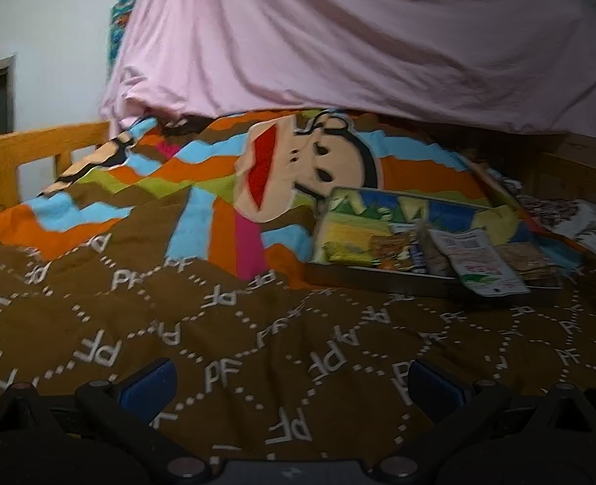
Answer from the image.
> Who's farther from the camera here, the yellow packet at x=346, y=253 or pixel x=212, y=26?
Pixel x=212, y=26
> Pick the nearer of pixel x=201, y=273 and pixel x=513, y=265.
Pixel x=201, y=273
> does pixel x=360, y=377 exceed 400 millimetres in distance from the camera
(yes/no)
No
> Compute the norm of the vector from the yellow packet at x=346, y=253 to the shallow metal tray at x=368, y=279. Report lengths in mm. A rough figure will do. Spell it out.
Forty-five millimetres
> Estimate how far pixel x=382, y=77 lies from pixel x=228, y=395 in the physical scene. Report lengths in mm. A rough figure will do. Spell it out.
Eight hundred six millimetres
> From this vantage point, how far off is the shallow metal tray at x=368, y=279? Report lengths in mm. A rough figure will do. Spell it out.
Four hundred thirty-nine millimetres
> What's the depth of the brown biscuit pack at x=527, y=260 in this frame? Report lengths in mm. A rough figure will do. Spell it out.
Four hundred thirty-two millimetres
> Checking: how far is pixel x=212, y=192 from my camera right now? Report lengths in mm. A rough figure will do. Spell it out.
Five hundred fifty-four millimetres
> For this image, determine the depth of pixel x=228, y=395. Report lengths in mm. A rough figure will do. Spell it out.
Two hundred twenty-three millimetres
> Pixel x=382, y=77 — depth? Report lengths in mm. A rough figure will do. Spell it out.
Eight hundred one millimetres
